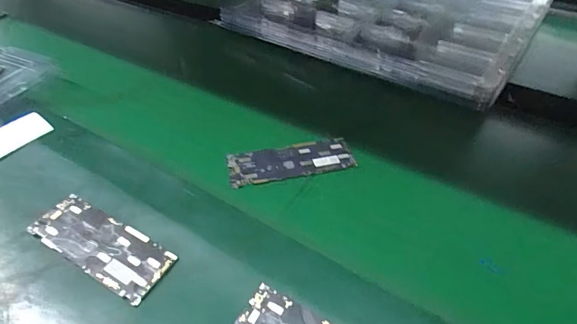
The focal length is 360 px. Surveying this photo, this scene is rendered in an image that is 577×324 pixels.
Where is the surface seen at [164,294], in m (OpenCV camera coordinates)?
(-0.088, 0.095, 0.257)

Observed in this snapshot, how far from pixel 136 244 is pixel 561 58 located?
0.589 m

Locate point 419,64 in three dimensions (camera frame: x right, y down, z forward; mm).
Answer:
(158, -118, 436)

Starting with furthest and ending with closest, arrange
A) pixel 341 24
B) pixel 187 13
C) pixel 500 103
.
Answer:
pixel 187 13, pixel 341 24, pixel 500 103

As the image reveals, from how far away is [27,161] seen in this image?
0.348 metres

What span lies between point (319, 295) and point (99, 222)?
19.1 centimetres

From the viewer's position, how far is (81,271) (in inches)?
10.60

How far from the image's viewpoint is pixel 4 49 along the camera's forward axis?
0.467m

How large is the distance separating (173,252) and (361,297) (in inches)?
5.70

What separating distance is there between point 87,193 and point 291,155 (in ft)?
0.630

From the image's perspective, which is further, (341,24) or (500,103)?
(341,24)

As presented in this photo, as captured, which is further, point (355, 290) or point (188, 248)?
point (188, 248)

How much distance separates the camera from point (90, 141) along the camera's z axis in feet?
1.235

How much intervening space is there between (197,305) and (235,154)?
0.524ft

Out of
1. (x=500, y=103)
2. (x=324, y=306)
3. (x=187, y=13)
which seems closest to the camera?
(x=324, y=306)

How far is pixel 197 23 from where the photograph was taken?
632 millimetres

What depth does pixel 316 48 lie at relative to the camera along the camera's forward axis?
0.506 metres

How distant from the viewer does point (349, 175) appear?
1.151 feet

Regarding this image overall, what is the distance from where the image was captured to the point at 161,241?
0.938 ft

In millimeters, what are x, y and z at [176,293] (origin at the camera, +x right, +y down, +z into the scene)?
(-80, 94, 257)

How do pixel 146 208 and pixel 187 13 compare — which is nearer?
pixel 146 208

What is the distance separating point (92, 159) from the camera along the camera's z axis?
1.166 ft

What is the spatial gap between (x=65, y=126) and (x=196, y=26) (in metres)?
0.328
